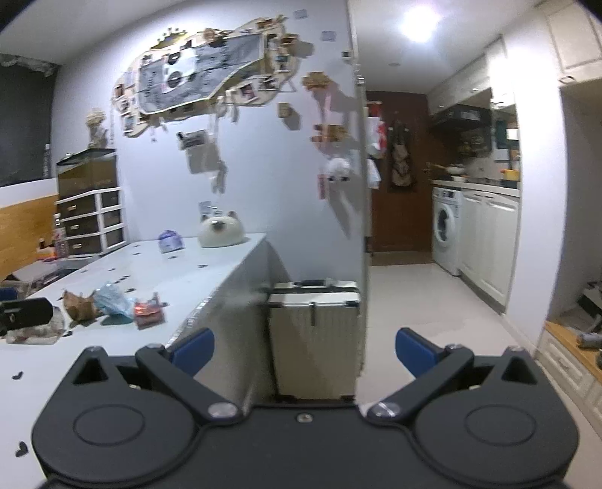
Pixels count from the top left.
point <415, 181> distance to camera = 3.0 meters
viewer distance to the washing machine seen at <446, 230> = 2.6 meters
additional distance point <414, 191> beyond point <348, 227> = 1.9 meters
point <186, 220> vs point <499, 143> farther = point <499, 143>
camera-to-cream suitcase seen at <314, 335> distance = 1.0 meters
